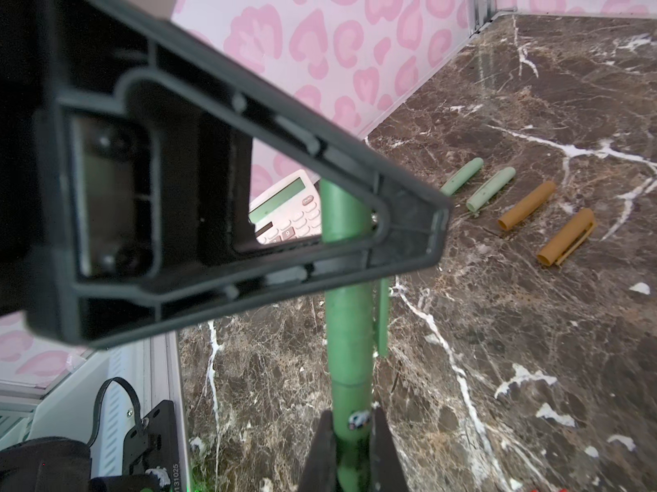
is the surface at (54, 58) nearer to camera compared to the surface at (653, 387) yes
Is the surface at (314, 399) nearer the camera than the surface at (639, 308), or is it the reverse? the surface at (639, 308)
At what distance from the camera does the surface at (608, 98) appear, in cm? No need to be exact. Say it as you would aloud. twenty-seven centimetres
Could you estimate how far the surface at (432, 321) is from the camera, in cm? No need to be exact. Say it as you would aloud. twenty-five centimetres
depth of the surface at (521, 300)
Measure in cm. No need to be exact. Say it as you would aloud. twenty-two centimetres
